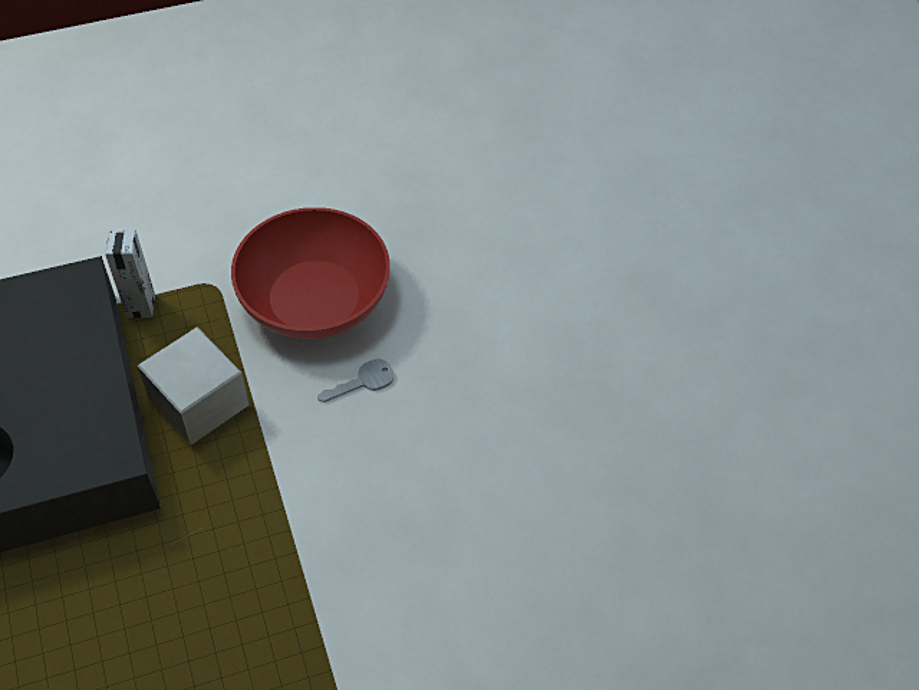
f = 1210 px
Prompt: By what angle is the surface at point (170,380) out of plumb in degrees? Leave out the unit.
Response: 90

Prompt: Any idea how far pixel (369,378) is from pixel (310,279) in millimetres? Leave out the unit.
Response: 100

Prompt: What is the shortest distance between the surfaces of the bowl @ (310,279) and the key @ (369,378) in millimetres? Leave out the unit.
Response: 27

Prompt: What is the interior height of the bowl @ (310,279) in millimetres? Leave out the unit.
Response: 33

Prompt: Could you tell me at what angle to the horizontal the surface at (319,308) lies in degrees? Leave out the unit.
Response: 0

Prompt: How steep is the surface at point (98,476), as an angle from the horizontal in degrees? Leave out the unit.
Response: 0

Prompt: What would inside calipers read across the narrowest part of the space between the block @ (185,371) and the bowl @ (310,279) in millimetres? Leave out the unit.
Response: 36

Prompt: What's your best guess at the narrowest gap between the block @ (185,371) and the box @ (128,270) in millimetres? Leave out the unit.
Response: 57

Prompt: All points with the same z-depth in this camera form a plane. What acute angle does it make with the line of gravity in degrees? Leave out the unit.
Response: 55

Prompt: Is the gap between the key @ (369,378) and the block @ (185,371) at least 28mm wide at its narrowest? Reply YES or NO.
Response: YES.

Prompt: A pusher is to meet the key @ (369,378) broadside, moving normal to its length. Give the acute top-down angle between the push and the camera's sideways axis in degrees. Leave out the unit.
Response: 61

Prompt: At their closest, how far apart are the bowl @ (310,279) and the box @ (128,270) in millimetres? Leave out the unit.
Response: 61

